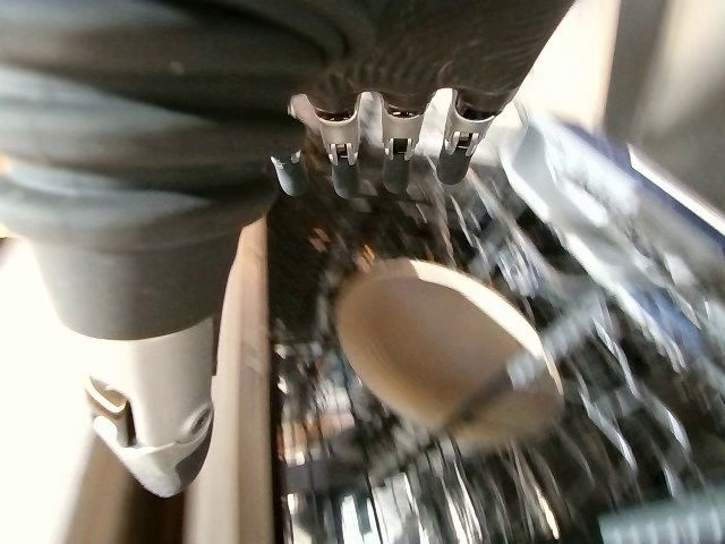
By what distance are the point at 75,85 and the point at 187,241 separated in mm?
22

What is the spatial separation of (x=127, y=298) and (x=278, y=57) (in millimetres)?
42

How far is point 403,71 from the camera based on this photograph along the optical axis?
7.5 cm

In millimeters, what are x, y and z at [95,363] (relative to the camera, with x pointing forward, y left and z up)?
(64, 44, -13)

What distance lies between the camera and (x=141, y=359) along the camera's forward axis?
0.064 meters

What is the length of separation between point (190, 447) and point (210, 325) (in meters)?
0.036

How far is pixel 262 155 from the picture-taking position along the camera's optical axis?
0.190 ft

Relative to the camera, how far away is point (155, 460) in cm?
8.2

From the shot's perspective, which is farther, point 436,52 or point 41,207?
point 436,52

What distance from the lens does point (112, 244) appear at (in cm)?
4.9

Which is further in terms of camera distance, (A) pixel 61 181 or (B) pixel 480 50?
(B) pixel 480 50

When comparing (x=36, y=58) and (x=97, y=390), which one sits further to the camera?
(x=97, y=390)

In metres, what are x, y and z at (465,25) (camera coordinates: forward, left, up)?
(0.065, -0.021, 0.047)

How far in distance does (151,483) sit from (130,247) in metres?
0.068

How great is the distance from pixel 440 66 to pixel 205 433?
9.7 cm

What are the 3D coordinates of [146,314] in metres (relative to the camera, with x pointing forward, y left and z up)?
(0.059, 0.033, -0.004)

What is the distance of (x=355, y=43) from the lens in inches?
2.39

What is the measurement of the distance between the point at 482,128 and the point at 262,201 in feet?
0.331

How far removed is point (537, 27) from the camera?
0.069 meters

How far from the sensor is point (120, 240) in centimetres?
4.8

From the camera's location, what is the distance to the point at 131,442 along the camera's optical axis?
0.077 metres
